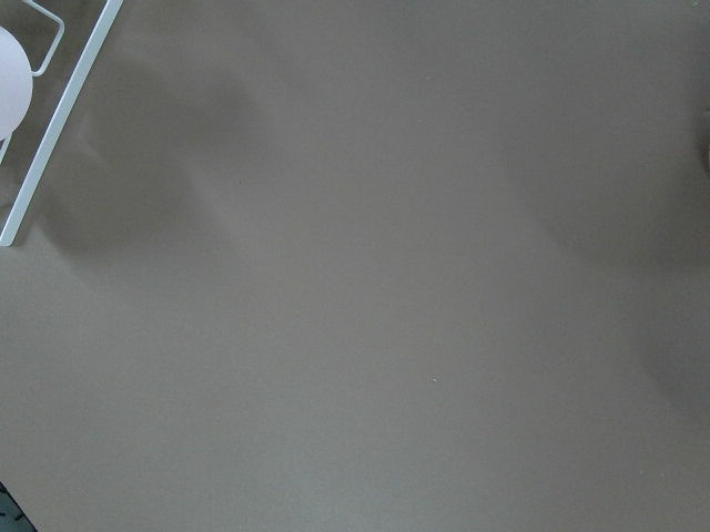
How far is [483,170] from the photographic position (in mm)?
374

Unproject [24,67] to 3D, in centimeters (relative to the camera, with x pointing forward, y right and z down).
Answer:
(29.8, -19.2, -11.7)

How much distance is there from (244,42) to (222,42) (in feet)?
0.05

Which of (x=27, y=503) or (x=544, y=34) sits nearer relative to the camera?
(x=544, y=34)

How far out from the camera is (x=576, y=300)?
37.8 cm

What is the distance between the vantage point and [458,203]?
0.38m

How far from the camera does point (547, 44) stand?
1.204ft

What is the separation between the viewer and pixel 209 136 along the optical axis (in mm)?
379

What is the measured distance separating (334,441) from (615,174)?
0.935 ft

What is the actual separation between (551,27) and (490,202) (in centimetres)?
13.1

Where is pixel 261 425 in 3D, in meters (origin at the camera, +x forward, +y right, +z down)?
(0.393, -0.072, 0.119)

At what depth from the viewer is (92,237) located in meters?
0.39

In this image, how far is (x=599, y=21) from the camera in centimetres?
36.5

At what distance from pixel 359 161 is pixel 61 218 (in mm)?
228

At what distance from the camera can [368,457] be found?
391 mm

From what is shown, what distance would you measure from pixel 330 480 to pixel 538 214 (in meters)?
0.25

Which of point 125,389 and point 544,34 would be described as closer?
point 544,34

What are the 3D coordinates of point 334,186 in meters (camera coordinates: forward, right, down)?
(0.379, -0.015, -0.060)

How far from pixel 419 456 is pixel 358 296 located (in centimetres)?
13.0

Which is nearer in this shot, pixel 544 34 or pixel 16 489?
pixel 544 34

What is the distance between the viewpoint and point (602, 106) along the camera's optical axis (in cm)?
36.8
